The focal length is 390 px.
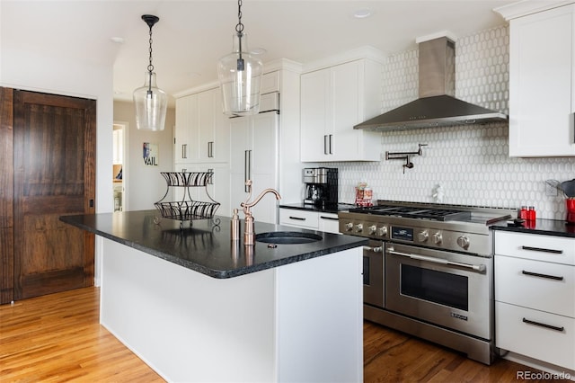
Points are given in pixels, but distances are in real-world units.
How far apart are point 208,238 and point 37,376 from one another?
1.45m

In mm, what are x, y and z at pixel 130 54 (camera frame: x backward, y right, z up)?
(-3998, -1603, 1401)

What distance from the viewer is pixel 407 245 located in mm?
2949

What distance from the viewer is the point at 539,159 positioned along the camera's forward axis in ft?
9.65

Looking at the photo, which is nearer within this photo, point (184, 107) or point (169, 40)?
point (169, 40)

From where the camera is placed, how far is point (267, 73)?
14.2 feet

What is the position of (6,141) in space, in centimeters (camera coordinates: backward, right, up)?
(-373, -268, 48)

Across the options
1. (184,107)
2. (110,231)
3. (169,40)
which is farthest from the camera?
(184,107)

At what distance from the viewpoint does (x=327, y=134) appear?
13.3 ft

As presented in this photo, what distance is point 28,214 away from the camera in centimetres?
388

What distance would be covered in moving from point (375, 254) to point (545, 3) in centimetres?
209

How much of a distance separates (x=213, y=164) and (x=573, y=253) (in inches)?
158

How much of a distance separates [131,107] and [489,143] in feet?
19.4

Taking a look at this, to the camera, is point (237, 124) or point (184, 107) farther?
point (184, 107)

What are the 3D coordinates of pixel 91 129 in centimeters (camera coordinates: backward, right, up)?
(-425, -213, 67)

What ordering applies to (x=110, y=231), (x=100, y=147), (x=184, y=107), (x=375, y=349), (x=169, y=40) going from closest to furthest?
(x=110, y=231) < (x=375, y=349) < (x=169, y=40) < (x=100, y=147) < (x=184, y=107)

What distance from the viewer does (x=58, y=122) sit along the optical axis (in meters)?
4.03

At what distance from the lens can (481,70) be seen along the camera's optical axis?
325 cm

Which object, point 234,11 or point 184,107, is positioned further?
point 184,107

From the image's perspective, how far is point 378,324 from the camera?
3.17 meters

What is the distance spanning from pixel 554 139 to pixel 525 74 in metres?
0.50

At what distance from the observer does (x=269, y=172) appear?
13.9 feet

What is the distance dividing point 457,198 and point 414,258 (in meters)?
0.86
